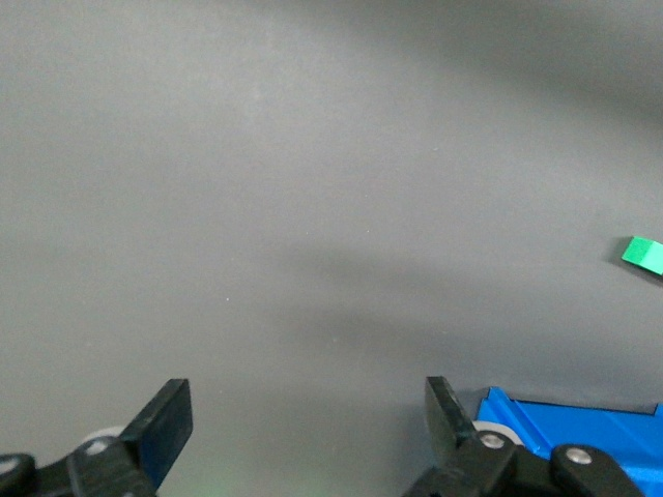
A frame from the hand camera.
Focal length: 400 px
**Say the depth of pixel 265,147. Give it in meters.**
0.502 m

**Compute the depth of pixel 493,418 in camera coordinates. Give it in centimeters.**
56.7 cm

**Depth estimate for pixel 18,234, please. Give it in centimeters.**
51.4 cm

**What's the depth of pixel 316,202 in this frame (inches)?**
20.5 in

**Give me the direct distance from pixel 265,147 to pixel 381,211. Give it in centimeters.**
16.9 cm

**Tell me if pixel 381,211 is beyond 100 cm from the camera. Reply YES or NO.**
NO

